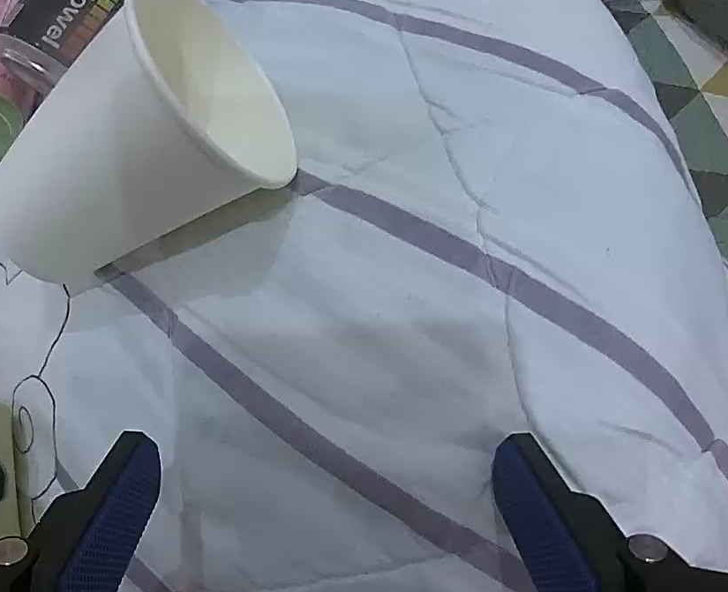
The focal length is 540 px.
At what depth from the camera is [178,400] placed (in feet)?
0.50

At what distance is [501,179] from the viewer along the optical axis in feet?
0.46

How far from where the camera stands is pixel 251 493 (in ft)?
0.44

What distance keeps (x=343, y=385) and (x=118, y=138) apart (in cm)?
8.3

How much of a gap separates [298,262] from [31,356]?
11.6 cm

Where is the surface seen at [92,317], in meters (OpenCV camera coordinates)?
(-0.095, 0.007, 0.174)

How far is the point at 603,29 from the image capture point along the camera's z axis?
15.4cm

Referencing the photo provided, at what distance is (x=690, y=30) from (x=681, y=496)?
57.1 centimetres

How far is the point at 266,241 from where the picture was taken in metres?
0.16

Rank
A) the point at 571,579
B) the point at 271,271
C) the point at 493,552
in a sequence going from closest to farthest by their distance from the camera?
the point at 571,579
the point at 493,552
the point at 271,271

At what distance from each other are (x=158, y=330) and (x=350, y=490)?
3.14 inches

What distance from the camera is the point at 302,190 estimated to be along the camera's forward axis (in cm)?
16.0

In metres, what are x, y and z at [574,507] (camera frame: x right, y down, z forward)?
(0.037, 0.036, 0.084)

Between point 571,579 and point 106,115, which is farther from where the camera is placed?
point 106,115

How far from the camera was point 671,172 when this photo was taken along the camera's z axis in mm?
138

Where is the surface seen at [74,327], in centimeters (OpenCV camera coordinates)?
(-10.3, 1.1, 17.5)

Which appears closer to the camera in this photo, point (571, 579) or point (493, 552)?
point (571, 579)

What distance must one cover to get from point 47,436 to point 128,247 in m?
0.08

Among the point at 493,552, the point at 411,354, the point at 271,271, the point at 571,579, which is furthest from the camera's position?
the point at 271,271

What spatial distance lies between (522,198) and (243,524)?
0.371ft

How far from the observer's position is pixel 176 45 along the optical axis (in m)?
0.14

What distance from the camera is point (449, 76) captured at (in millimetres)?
158
